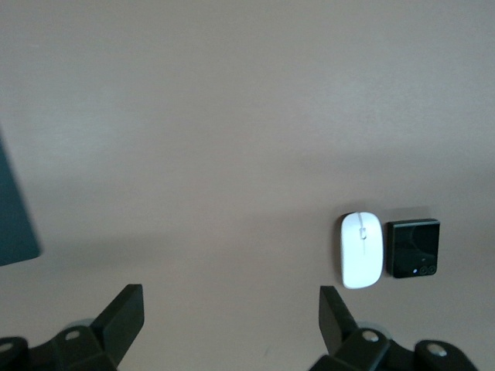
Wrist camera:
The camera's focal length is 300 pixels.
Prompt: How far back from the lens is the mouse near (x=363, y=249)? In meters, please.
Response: Approx. 0.411 m

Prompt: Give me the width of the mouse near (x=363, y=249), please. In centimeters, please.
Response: Approx. 6.0 cm

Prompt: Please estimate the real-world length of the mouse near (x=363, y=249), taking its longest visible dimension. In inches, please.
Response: Approx. 4.3 in

